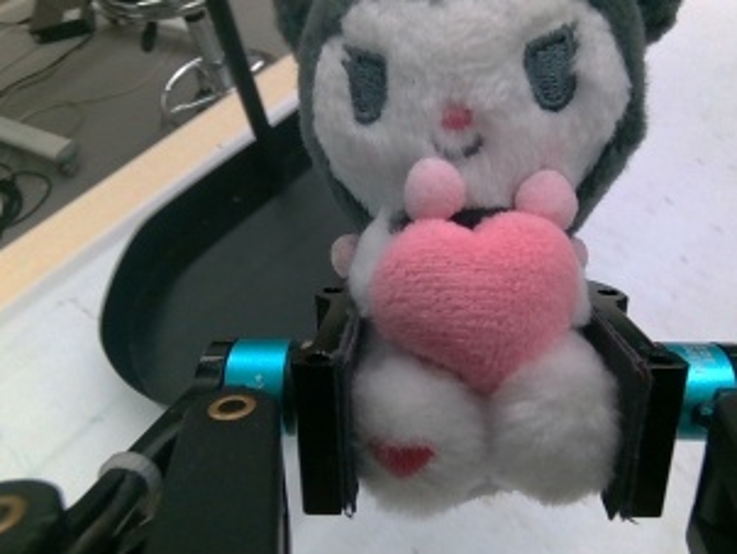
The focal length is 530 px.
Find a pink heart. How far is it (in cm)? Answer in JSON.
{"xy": [474, 286], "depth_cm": 6.0}
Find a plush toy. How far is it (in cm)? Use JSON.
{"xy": [474, 96], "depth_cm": 6.5}
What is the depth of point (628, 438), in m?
0.07
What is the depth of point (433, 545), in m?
0.23
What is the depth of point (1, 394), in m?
0.28
